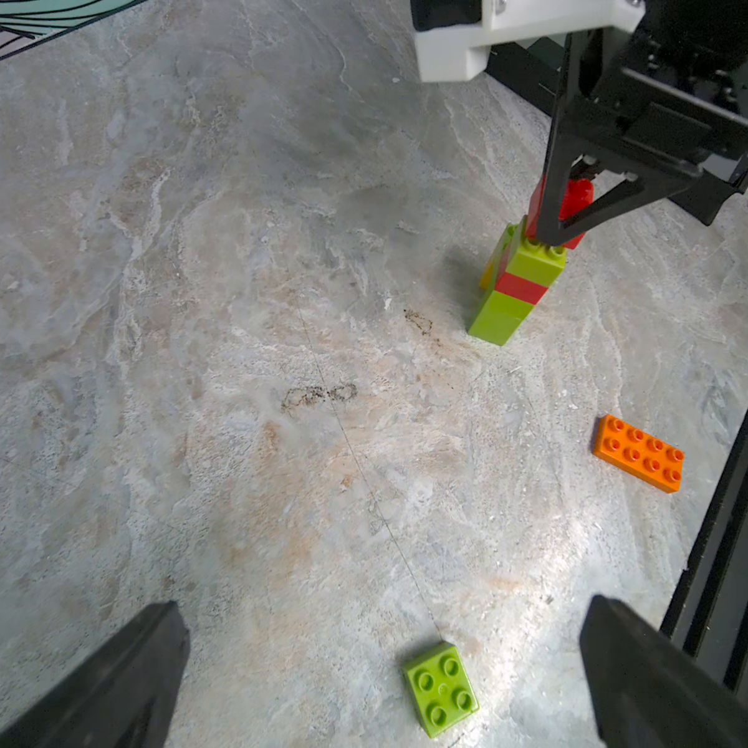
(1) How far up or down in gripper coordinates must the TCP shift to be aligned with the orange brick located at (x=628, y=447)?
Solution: 98 mm down
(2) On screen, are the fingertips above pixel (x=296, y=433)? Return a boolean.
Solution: false
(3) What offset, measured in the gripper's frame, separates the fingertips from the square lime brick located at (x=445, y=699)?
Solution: 37 mm to the right, 175 mm down and 76 mm forward
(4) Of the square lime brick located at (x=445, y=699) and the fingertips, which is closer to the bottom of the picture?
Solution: the square lime brick located at (x=445, y=699)
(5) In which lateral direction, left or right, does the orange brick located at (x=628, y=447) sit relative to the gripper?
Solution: right
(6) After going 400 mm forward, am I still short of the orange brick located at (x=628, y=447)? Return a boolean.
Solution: false
